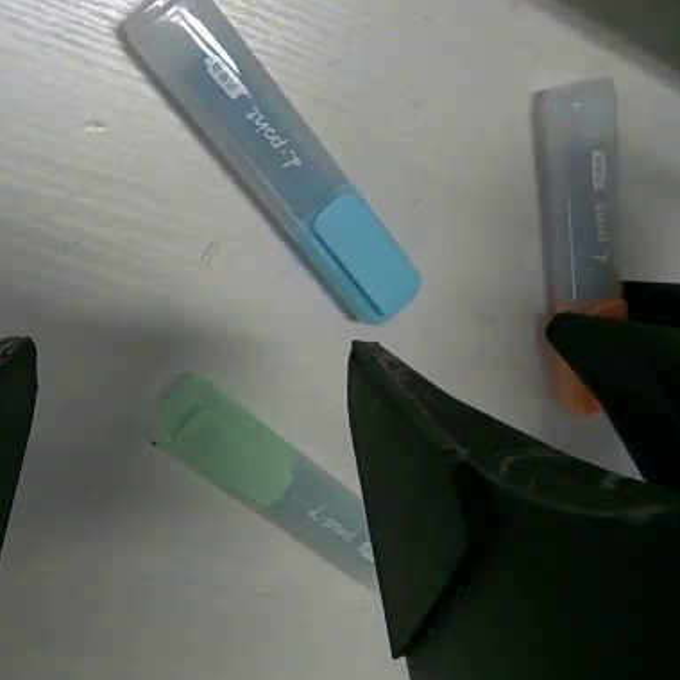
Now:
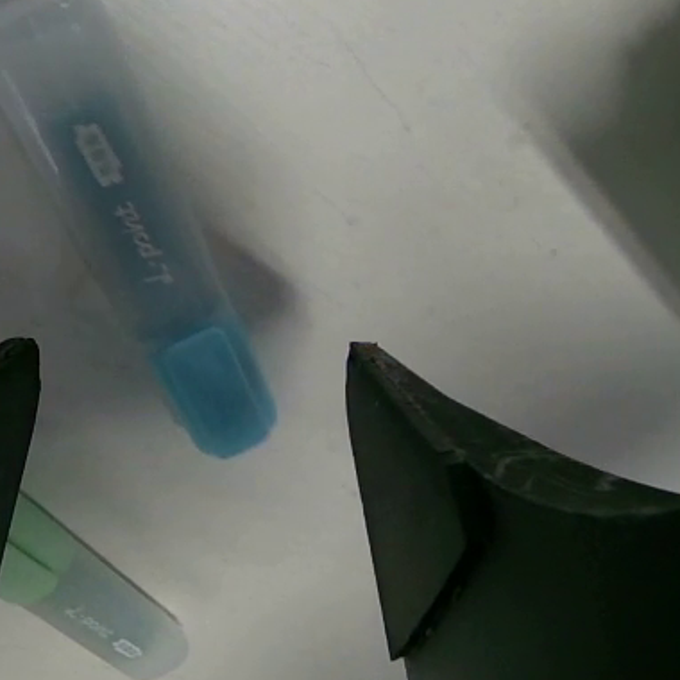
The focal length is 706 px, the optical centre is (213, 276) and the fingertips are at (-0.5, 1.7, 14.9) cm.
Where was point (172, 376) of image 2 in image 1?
[323, 246]
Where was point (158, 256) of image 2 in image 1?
[286, 145]
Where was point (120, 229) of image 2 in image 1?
[253, 129]
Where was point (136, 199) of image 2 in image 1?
[259, 107]
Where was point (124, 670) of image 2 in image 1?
[363, 581]
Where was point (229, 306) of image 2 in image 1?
[348, 181]
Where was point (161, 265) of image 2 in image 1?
[291, 152]
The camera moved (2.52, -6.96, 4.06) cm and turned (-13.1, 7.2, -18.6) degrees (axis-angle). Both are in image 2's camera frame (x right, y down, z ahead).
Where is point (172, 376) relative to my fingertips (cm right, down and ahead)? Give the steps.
Same point in image 1: (323, 246)
Lens distortion: small
Corrected for the turn = (323, 246) rotated by (13.1, -7.2, 18.6) degrees = (267, 108)
Shift in y = 108 − 376 = -268 px
Pixels from centre = 108 − 276 = -168 px
Depth = (focal length × move down − pixels from centre × move ahead) / shift = (706 × (-6.96) − (-168) × 4.06) / (-268) = (-4913.76 − (-682.08)) / (-268) = -4231.68 / (-268) = 15.8 cm
Right of the camera = (x − centre x) × depth / focal length = (172 − 213) × 15.8 / 706 = -0.9 cm
Down from the camera = (y − centre y) × depth / focal length = (376 − 276) × 15.8 / 706 = 2.2 cm
Offset = (right, down, depth) − fingertips = (-0.9, 2.2, 15.8) − (-0.5, 1.7, 14.9) = (-0.4, 0.5, 0.9) cm
Is that point where the fingertips would close? maybe
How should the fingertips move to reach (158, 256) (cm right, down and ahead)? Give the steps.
Same point in image 1: (286, 145)
Lens distortion: small
Corrected for the turn = (286, 145) rotated by (13.1, -7.2, 18.6) degrees = (267, -9)
Shift in y = -9 − 256 = -265 px
Pixels from centre = -9 − 276 = -285 px
Depth = (focal length × move down − pixels from centre × move ahead) / shift = (706 × (-6.96) − (-285) × 4.06) / (-265) = (-4913.76 − (-1157.1)) / (-265) = -3756.66 / (-265) = 14.2 cm
Right of the camera = (x − centre x) × depth / focal length = (158 − 213) × 14.2 / 706 = -1.1 cm
Down from the camera = (y − centre y) × depth / focal length = (256 − 276) × 14.2 / 706 = -0.4 cm
Offset = (right, down, depth) − fingertips = (-1.1, -0.4, 14.2) − (-0.5, 1.7, 14.9) = (-0.6, -2.1, -0.7) cm
Is that point where the fingertips would close? no
